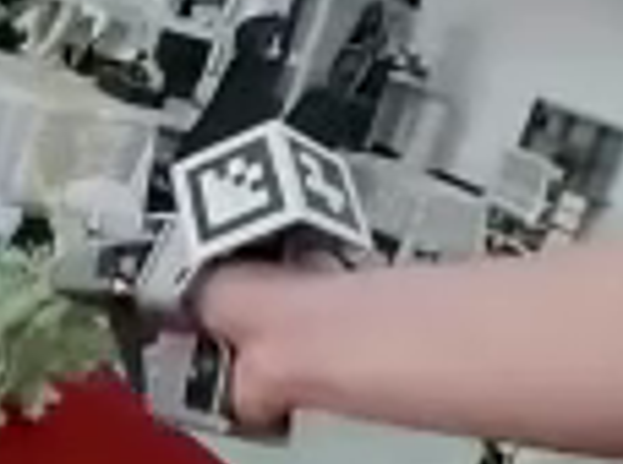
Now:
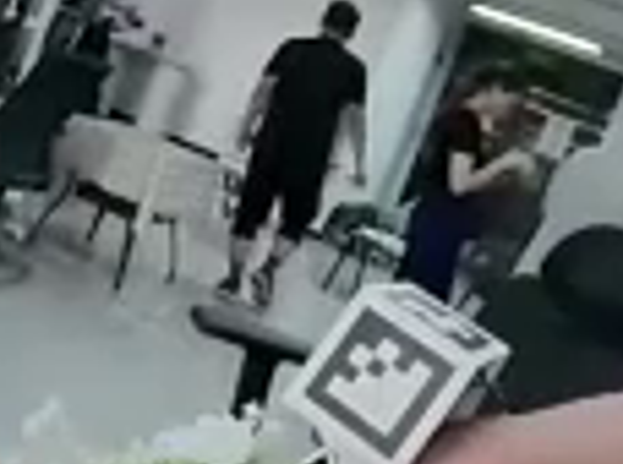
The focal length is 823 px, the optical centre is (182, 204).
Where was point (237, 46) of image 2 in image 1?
[502, 78]
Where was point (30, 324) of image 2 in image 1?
hidden
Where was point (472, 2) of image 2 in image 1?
out of view
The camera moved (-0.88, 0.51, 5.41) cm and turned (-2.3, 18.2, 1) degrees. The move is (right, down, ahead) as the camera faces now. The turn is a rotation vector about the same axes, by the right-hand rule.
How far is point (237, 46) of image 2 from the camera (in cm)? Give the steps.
In image 1: (502, 78)
Lens distortion: too large to triangulate
Depth ~ 516.0 cm
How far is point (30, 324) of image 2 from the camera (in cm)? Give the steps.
In image 1: hidden, so can't triangulate
Depth ~ 299.4 cm
